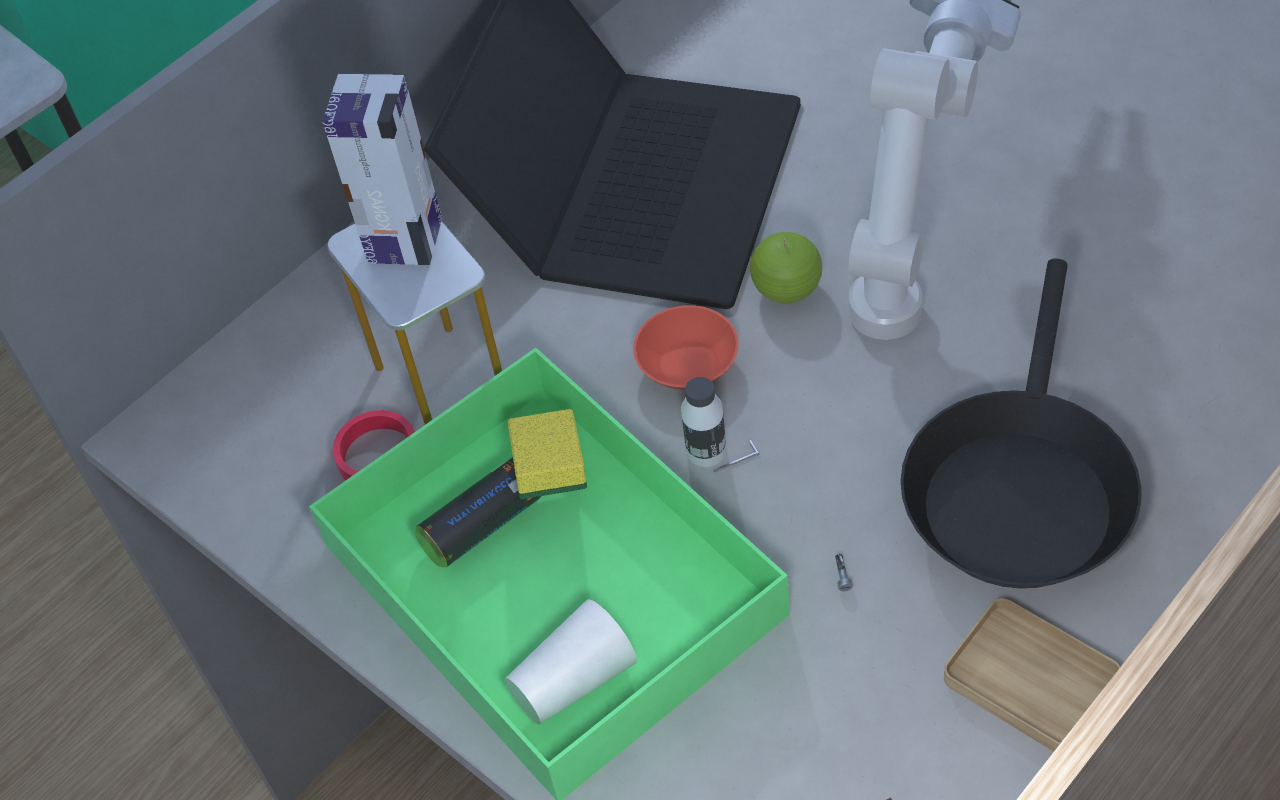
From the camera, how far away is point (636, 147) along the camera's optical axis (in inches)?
86.91

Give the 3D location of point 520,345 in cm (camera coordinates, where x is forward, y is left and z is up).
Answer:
(204.9, 13.7, 6.2)

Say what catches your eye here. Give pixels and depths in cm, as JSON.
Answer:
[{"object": "sponge", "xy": [546, 454], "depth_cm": 183.1}, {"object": "bolt", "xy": [843, 580], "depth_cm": 180.2}]

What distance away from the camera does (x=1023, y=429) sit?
190.1 centimetres

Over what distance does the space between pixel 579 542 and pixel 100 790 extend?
1.308 meters

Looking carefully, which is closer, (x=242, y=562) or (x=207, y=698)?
(x=242, y=562)

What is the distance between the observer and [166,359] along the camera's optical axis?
2.059 m

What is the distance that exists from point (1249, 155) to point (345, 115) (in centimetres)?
108.6

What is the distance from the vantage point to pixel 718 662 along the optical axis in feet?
5.757

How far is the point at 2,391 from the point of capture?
3.336 metres

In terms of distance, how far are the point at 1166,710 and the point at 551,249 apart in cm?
104.5

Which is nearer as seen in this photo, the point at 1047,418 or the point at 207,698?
the point at 1047,418

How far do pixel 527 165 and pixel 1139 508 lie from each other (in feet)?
2.641

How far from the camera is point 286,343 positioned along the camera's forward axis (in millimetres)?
2084

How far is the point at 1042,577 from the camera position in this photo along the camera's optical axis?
5.890ft

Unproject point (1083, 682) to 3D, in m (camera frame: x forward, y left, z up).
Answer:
(1.722, -0.427, -0.272)

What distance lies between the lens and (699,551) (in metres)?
1.854

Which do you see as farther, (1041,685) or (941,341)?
(941,341)
